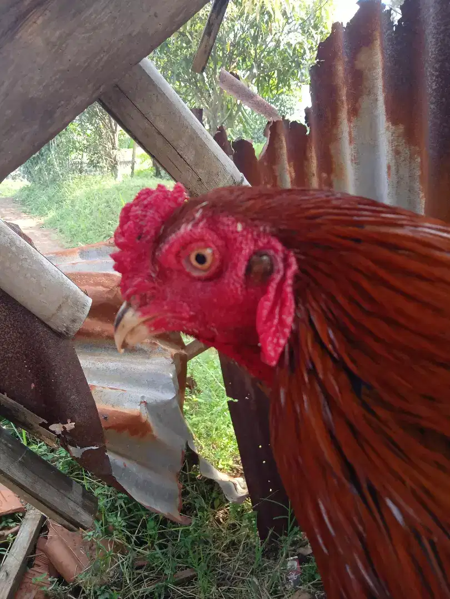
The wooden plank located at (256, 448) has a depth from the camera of 90.2 cm.
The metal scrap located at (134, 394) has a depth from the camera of 86.1 cm.
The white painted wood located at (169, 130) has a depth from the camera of 58.7 cm.
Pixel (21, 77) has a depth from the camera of 42.0 cm.
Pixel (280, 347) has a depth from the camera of 42.7 cm.
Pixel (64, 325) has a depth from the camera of 64.1 cm.
